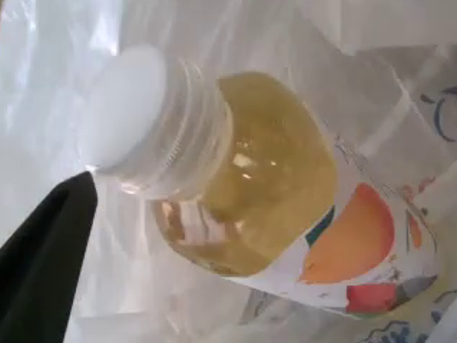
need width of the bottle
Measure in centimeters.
5.8 centimetres
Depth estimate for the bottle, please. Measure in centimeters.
13.8 centimetres
